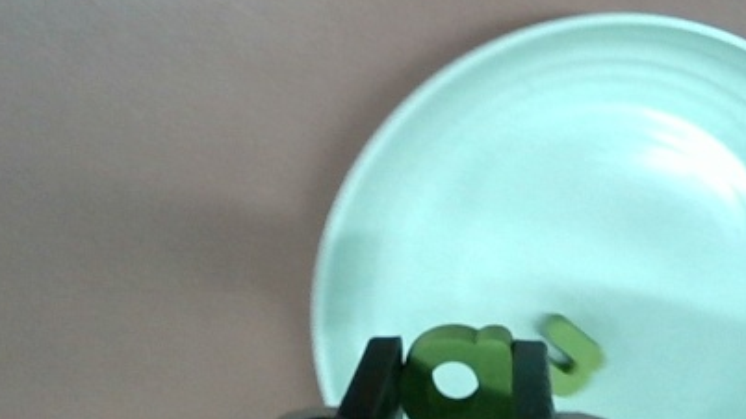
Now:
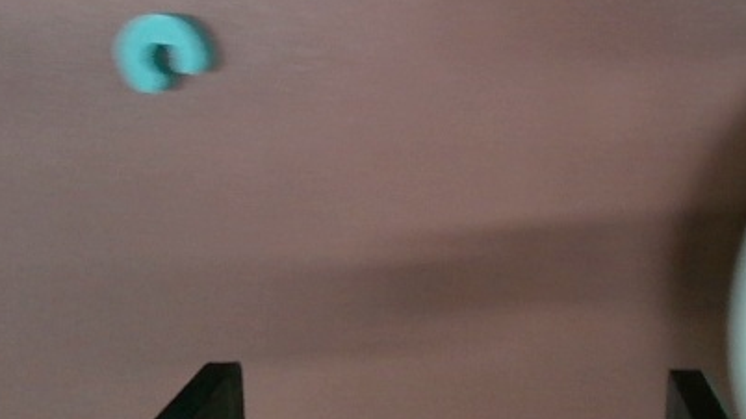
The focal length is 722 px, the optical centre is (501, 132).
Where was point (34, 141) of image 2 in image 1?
out of view
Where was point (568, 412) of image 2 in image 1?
[224, 314]
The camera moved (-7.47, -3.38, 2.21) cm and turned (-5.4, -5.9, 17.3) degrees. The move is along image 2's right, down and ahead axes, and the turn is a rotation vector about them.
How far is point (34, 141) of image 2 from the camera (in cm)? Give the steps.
In image 1: out of view, so can't triangulate
Depth by eye ≈ 23.0 cm
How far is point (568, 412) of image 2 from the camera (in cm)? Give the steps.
In image 1: (224, 314)
Lens distortion: small
Corrected for the turn = (224, 314) rotated by (5.4, 5.9, -17.3) degrees = (363, 299)
Disparity in x = 363 − 568 = -205 px
Pixels from centre = 363 − 501 = -138 px
Depth = (focal length × move right − pixels from centre × move ahead) / disparity = (722 × (-7.47) − (-138) × 2.21) / (-205) = (-5393.34 − (-304.98)) / (-205) = -5088.36 / (-205) = 24.8 cm
